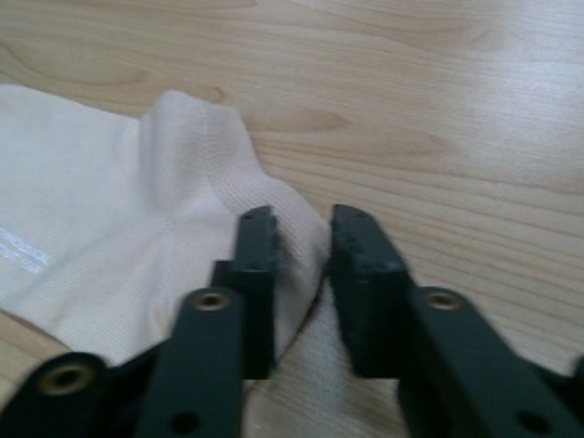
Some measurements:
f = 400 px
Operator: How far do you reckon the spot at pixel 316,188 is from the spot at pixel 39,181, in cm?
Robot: around 10.4 cm
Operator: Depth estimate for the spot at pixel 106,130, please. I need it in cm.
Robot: around 15.4 cm
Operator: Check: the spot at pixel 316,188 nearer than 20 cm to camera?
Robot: yes
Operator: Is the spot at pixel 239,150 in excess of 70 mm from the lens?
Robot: yes
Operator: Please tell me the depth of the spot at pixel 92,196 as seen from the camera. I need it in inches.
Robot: around 5.4 in
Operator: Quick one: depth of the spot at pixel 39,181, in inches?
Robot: around 5.6 in
